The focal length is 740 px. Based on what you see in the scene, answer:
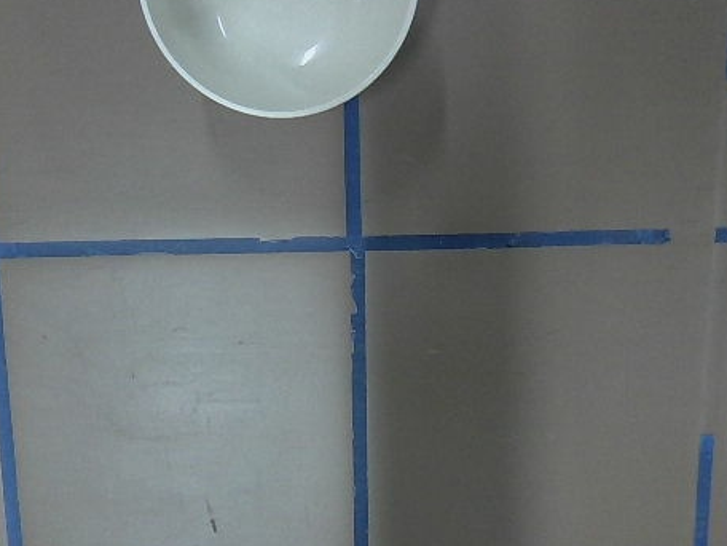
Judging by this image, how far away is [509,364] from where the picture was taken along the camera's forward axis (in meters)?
0.496

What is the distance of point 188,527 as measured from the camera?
1.642 ft

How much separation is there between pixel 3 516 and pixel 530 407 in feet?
1.206

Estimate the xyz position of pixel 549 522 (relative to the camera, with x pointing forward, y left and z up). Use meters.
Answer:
(0.510, -0.129, -0.174)

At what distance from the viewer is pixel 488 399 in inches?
19.62

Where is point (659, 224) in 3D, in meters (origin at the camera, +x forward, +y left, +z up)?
(0.488, -0.192, 0.031)

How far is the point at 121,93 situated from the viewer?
468 mm

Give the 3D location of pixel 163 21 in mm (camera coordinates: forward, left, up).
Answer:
(417, 111, 140)

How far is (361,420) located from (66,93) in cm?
28.3

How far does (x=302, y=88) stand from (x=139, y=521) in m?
0.309

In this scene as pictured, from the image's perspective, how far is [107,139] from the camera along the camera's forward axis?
47.0 cm

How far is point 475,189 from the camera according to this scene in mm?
482

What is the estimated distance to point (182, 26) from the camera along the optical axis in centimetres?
43.5

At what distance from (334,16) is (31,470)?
359mm

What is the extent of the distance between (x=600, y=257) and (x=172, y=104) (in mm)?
293

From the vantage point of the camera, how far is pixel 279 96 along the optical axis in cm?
44.2

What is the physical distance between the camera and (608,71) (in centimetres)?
47.6

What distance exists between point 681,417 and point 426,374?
0.582 feet
